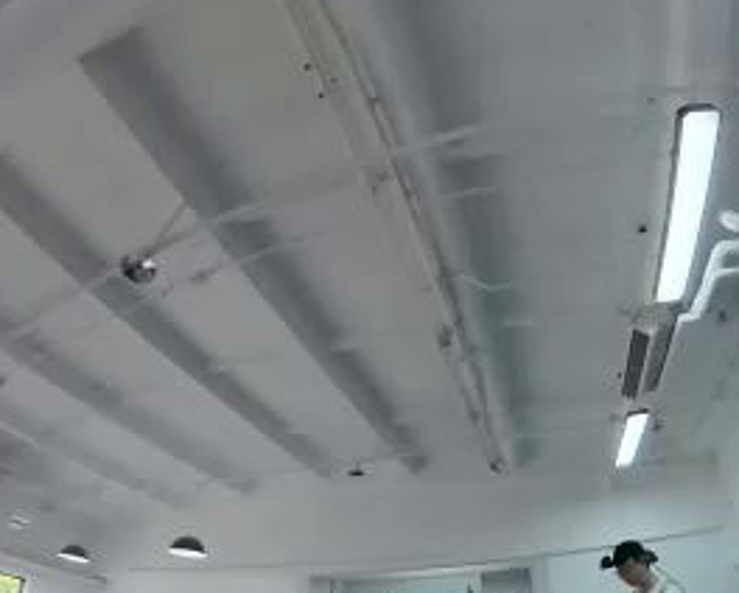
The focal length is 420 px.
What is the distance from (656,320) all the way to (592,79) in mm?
1464

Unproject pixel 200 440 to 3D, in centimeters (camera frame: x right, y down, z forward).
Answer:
(-236.8, 187.2, 542.6)

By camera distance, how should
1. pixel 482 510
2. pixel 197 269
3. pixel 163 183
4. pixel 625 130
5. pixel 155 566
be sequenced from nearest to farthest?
pixel 625 130 → pixel 163 183 → pixel 197 269 → pixel 482 510 → pixel 155 566

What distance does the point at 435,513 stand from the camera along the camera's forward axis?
5332 mm

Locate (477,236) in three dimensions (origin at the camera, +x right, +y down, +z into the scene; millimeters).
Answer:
(708, -419, 2837)

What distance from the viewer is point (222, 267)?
281.9 cm

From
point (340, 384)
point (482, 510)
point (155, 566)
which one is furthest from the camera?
point (155, 566)

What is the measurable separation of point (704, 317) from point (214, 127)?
3234 mm

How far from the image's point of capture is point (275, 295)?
3374 mm

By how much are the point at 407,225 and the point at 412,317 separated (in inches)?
42.35

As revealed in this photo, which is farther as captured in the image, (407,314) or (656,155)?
(407,314)

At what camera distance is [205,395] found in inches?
181.35

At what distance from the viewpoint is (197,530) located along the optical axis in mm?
6186

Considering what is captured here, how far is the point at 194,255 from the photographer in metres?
3.28

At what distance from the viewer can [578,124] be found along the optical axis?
2.23 m

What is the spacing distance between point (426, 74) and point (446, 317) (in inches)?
63.00

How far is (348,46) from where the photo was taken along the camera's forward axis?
1.96 metres

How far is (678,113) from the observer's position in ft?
5.12

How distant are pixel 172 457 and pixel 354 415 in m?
2.72

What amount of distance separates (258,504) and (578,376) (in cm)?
522.9

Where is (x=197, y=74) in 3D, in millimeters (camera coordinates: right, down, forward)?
(-946, -1259, 2305)

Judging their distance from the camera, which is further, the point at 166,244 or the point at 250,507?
the point at 250,507
